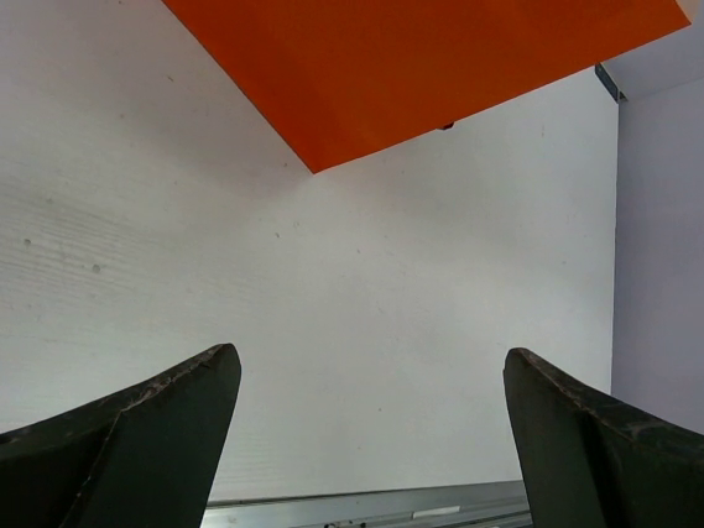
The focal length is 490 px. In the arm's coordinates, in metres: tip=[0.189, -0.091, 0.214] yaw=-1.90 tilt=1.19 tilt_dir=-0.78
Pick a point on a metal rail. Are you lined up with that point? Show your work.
Metal rail: at (360, 517)
Where the gripper would land if lowered vertically: (130, 354)
Gap right in the picture ≈ 0.190 m
Gap up in the picture ≈ -0.137 m
Picture right, in the arm's axes = (cos(yaw), sin(yaw)) = (cos(-1.90), sin(-1.90)) = (-0.323, -0.946)
Picture up, in the arm's axes = (-sin(yaw), cos(yaw)) = (0.946, -0.323)
Move = gap right × picture right + gap up × picture up = 0.190 × (-0.323, -0.946) + (-0.137) × (0.946, -0.323) = (-0.191, -0.135) m
Target = tip + move = (0.189, -0.091) + (-0.191, -0.135) = (-0.002, -0.226) m
Length of the move = √((-0.191)² + (-0.135)²) = 0.234 m
Lined up (within 0.02 m)? 0.234 ≥ 0.02, so no
